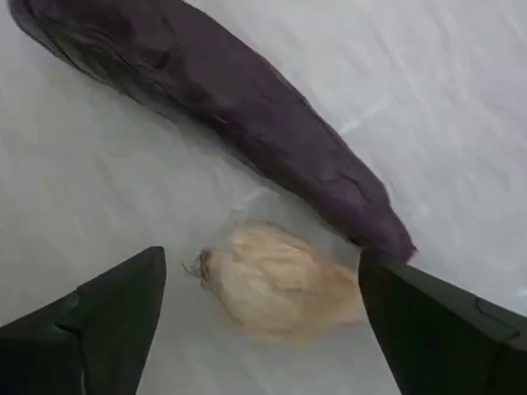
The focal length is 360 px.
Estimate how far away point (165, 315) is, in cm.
13.7
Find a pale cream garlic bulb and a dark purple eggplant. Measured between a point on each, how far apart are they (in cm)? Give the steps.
Pale cream garlic bulb: at (288, 294), depth ≈ 12.3 cm
Dark purple eggplant: at (148, 45), depth ≈ 10.9 cm
Difference across the image ≈ 9.2 cm
Depth difference = 12.3 - 10.9 = 1.4 cm
Total distance = sqrt(difference across the image^2 + depth difference^2) = sqrt(9.2^2 + 1.4^2) = 9.3 cm
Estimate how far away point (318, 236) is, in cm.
13.4
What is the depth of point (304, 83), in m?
0.139
